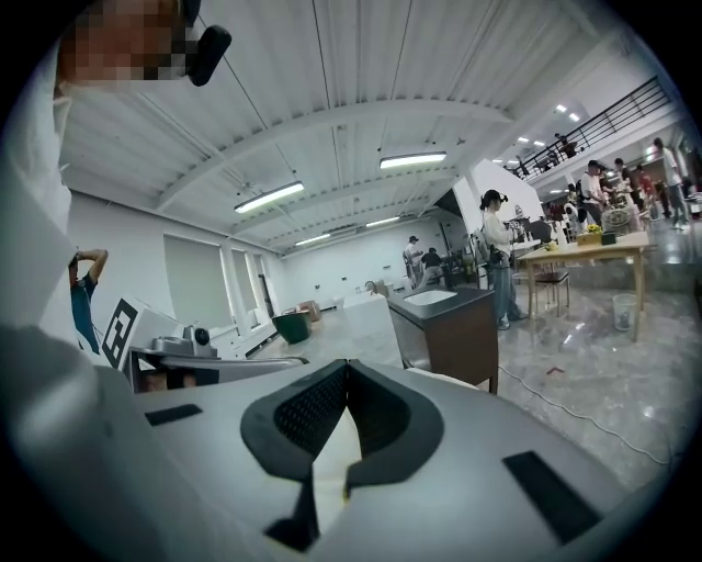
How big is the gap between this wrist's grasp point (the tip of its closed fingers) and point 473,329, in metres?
0.990

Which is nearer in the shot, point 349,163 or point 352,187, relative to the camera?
point 349,163

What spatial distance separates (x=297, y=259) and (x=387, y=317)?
3248 millimetres

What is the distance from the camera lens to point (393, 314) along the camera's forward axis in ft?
4.783

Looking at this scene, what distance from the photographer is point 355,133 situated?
1.879 metres

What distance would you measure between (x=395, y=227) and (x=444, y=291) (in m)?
4.120

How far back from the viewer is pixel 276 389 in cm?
6.8

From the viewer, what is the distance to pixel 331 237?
4.849 meters

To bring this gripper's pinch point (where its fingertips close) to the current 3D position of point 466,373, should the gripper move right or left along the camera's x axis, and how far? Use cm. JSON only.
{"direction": "right", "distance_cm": 69.4}

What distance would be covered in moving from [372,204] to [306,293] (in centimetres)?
327.5

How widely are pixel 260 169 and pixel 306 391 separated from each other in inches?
114.58

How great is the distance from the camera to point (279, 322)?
3201 millimetres

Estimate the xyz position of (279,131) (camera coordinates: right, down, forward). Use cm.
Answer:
(-79.3, -162.7, 140.5)

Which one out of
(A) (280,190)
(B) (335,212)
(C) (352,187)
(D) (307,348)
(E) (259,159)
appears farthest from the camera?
(B) (335,212)

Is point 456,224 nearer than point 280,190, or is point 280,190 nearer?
point 280,190

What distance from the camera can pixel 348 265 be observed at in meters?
4.883

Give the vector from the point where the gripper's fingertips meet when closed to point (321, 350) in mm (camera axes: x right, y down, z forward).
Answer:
(-484, 1217, 2593)

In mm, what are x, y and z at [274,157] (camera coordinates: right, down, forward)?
(-1066, -1688, 1921)

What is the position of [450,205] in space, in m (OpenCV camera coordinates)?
(3.178, -2.272, 4.575)

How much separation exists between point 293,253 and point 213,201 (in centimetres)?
272.9

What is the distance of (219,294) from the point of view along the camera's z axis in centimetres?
301.7

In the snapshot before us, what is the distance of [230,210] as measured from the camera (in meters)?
2.764

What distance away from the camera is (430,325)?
779 mm

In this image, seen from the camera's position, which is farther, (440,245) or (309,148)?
(440,245)

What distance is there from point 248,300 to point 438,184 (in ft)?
20.087

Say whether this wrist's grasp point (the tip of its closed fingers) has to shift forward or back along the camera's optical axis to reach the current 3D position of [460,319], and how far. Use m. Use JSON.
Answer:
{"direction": "forward", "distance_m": 0.669}

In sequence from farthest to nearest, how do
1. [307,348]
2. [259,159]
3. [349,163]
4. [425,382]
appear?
1. [307,348]
2. [349,163]
3. [259,159]
4. [425,382]
